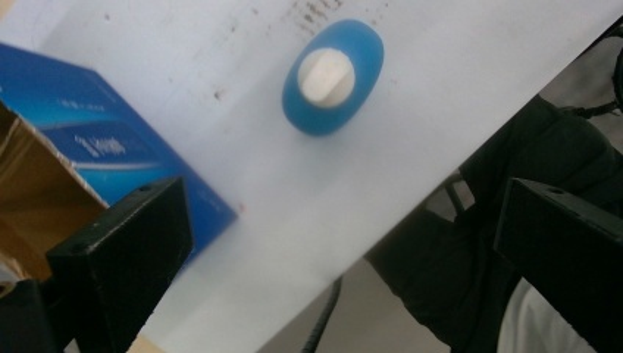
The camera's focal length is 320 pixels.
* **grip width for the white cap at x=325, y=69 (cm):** 3.2
